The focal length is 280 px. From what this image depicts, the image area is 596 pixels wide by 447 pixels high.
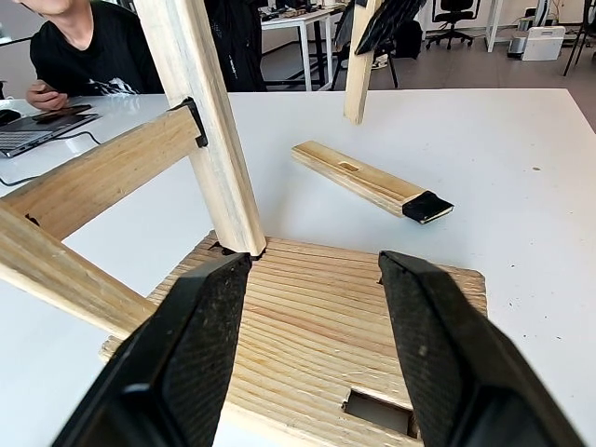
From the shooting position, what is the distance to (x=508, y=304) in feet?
0.67

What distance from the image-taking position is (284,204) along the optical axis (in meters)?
0.33

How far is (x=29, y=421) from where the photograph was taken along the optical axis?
7.21 inches

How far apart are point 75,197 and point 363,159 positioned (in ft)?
1.07

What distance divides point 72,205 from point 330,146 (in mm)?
352

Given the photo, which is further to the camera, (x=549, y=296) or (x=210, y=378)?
(x=549, y=296)

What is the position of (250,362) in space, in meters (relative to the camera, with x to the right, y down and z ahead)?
(-0.035, 0.076, 0.178)

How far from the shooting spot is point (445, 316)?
0.200 feet

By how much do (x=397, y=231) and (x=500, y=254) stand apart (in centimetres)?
8.6

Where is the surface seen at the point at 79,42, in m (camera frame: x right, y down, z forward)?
(-0.629, -0.553, 0.774)

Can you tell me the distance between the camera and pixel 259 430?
0.16m

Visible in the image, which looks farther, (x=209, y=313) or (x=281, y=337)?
(x=281, y=337)

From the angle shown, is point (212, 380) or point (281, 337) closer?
point (212, 380)

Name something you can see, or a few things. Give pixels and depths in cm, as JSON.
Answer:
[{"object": "board", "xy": [307, 318], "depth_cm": 19.7}]

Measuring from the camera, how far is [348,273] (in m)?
0.23

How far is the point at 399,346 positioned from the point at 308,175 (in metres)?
0.31

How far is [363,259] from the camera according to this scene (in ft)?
0.77

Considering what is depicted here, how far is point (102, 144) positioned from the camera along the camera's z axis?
0.14 meters
